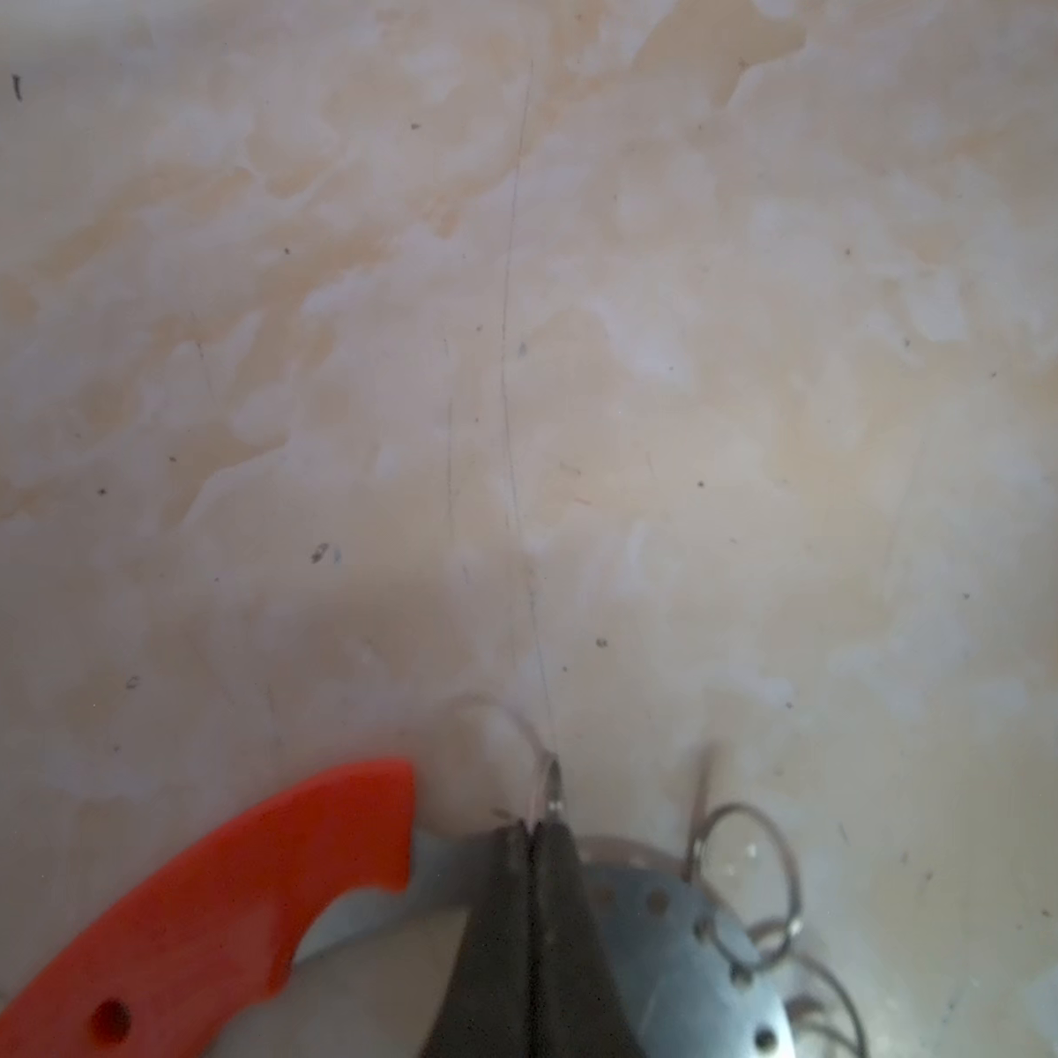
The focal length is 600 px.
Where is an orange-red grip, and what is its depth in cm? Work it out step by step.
Position in the image: (185, 953)
Endpoints: (158, 871), (260, 1000)
Span in pixels = √((260 − 158)² + (1000 − 871)²) = 164 px
Real span ≈ 2.7 cm
Depth = focal length × real span ÷ span in pixels = 600 × 2.7 ÷ 164 = 9.9 cm
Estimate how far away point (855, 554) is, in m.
0.122
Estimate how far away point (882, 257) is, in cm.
13.4
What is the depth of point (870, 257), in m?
0.134
